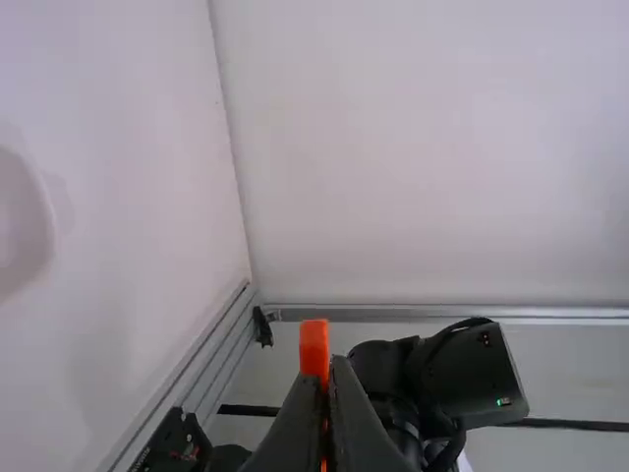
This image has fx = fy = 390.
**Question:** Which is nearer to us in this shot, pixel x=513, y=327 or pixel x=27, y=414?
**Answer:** Pixel x=27, y=414.

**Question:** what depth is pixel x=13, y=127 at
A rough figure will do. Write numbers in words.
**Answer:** Thirty-seven centimetres.

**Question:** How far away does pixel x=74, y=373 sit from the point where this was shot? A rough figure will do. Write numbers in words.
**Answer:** Forty-three centimetres.

